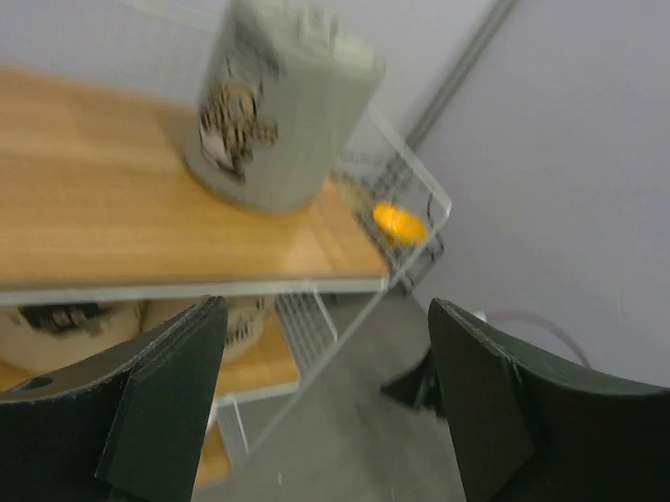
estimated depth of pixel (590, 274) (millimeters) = 755
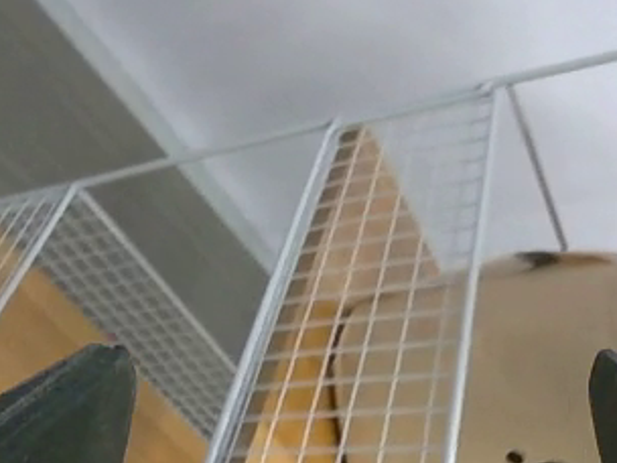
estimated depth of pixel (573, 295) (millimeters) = 268
